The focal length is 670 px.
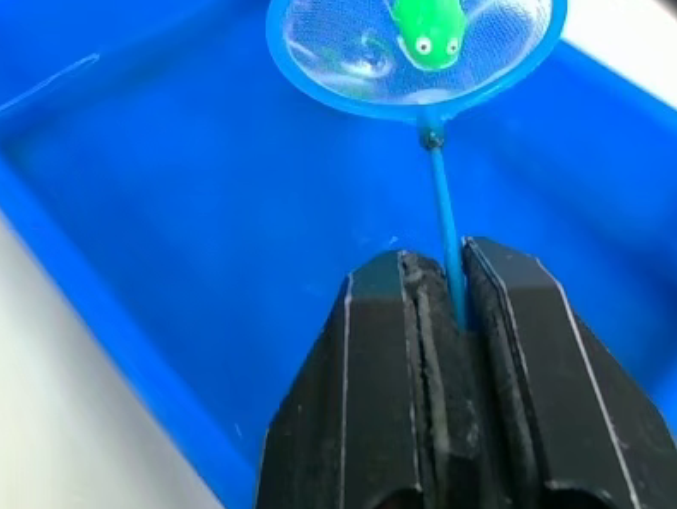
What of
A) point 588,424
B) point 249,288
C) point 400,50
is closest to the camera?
point 588,424

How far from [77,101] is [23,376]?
0.12m

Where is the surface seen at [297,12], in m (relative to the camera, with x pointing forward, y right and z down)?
(0.167, -0.011, -0.062)

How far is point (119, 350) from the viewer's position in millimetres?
180

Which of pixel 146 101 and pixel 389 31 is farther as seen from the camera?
pixel 146 101

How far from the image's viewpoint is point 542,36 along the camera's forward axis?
0.15m

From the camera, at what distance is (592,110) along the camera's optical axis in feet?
0.76

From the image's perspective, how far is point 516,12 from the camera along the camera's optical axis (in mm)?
154

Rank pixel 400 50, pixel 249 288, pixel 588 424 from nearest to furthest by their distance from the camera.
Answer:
pixel 588 424 < pixel 400 50 < pixel 249 288

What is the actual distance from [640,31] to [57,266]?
0.30m

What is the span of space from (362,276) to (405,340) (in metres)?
0.01

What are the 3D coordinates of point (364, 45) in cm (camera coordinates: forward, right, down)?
(16.1, 0.6, -5.1)

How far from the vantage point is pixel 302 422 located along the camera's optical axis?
0.06 metres

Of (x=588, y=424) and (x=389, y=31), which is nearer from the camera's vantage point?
(x=588, y=424)

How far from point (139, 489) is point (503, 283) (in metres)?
0.19

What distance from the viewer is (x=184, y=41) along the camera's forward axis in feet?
1.06

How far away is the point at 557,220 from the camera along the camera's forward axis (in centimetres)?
25.0

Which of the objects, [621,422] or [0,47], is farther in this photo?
[0,47]

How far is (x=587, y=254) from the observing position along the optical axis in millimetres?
241

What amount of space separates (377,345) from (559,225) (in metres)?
0.20

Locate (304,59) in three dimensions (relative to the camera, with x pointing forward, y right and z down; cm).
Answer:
(16.1, -0.8, -4.8)

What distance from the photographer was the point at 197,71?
0.31 m

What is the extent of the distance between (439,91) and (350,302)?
8.9 centimetres
